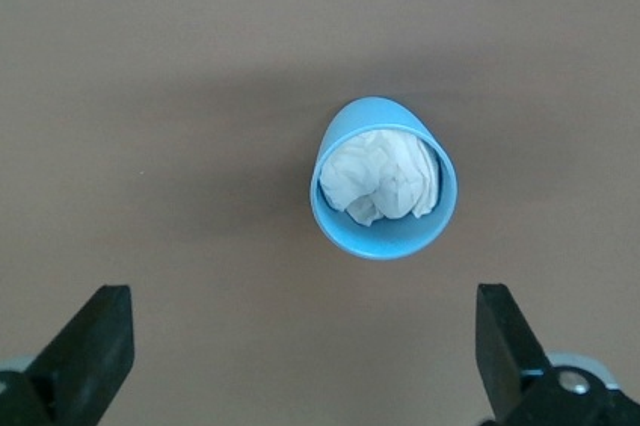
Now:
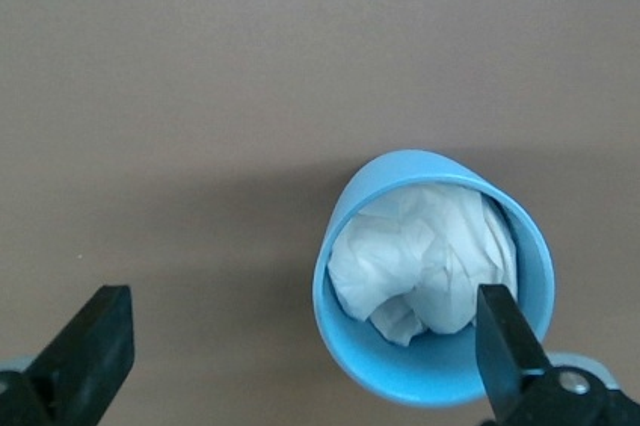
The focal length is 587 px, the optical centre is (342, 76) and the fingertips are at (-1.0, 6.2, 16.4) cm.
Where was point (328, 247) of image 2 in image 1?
[319, 168]
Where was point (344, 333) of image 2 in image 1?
[330, 218]
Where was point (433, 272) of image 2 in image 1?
[387, 181]
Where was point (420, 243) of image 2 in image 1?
[378, 163]
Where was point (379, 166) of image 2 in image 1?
[354, 111]
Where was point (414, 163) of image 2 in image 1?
[377, 111]
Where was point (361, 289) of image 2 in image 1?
[340, 192]
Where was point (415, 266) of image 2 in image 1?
[375, 177]
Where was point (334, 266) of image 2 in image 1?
[323, 178]
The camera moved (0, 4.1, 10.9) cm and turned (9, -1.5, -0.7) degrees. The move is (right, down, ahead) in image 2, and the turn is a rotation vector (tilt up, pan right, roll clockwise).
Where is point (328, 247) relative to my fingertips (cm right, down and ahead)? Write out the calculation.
In image 1: (319, 168)
Lens distortion: small
Corrected for the turn = (319, 168) rotated by (-9, 1.5, 0.7) degrees = (332, 265)
Disparity in y = 265 − 247 = 18 px
Pixels from centre = 265 − 76 = 189 px
Depth = (focal length × move down − pixels from centre × move ahead) ÷ disparity = (587 × 4.1 − 189 × 10.9) ÷ 18 = (2406.7 − 2060.1) ÷ 18 = 346.6 ÷ 18 = 19.3 cm
Right of the camera = (x − centre x) × depth ÷ focal length = (328 − 342) × 19.3 ÷ 587 = -0.5 cm
Down from the camera = (y − centre y) × depth ÷ focal length = (247 − 76) × 19.3 ÷ 587 = 5.6 cm
From the fingertips = (right, down, depth) − fingertips = (-0.5, 5.6, 19.3) − (-1.0, 6.2, 16.4) = (0.5, -0.6, 2.9) cm
Would the fingertips close on that exact spot? no
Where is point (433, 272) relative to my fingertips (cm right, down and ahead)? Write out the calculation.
In image 1: (387, 181)
Lens distortion: small
Corrected for the turn = (387, 181) rotated by (-9, 1.5, 0.7) degrees = (403, 281)
Disparity in x = 403 − 433 = -30 px
Pixels from centre = 403 − 342 = 61 px
Depth = (focal length × move right − pixels from centre × move ahead) ÷ disparity = (587 × 0 − 61 × 10.9) ÷ (-30) = (0 − 664.9) ÷ (-30) = -664.9 ÷ (-30) = 22.2 cm
Right of the camera = (x − centre x) × depth ÷ focal length = (433 − 342) × 22.2 ÷ 587 = 3.4 cm
Down from the camera = (y − centre y) × depth ÷ focal length = (272 − 76) × 22.2 ÷ 587 = 7.4 cm
From the fingertips = (right, down, depth) − fingertips = (3.4, 7.4, 22.2) − (-1.0, 6.2, 16.4) = (4.4, 1.2, 5.8) cm
Would the fingertips close on that exact spot? no
